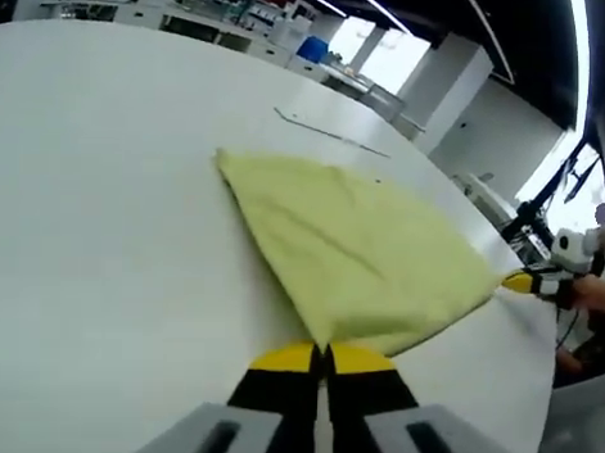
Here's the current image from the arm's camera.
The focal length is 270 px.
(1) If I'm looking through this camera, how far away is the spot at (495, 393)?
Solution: Approx. 173 mm.
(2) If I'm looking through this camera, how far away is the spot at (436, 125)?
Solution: Approx. 3996 mm.
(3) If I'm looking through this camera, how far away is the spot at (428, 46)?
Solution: Approx. 4547 mm.
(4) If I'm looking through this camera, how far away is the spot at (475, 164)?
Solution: Approx. 4347 mm.
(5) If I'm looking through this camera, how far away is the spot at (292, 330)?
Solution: Approx. 145 mm.
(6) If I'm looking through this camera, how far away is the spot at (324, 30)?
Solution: Approx. 6350 mm.
